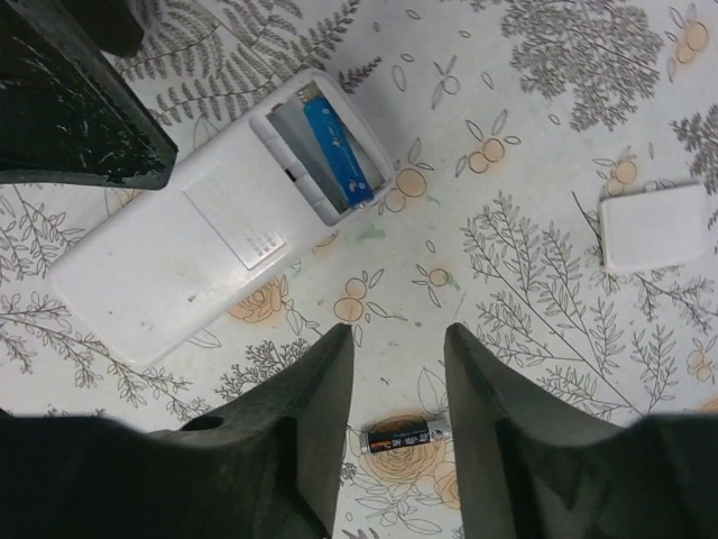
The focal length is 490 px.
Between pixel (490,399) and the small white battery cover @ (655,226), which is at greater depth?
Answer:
I think the small white battery cover @ (655,226).
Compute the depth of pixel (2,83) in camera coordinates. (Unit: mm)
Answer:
Somewhere near 106 mm.
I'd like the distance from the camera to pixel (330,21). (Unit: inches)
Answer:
About 7.3 in from the camera.
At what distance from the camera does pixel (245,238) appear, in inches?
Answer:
Its depth is about 7.4 in.
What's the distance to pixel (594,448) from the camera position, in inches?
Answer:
It's roughly 1.6 in from the lens.
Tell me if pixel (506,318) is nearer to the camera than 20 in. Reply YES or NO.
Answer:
YES
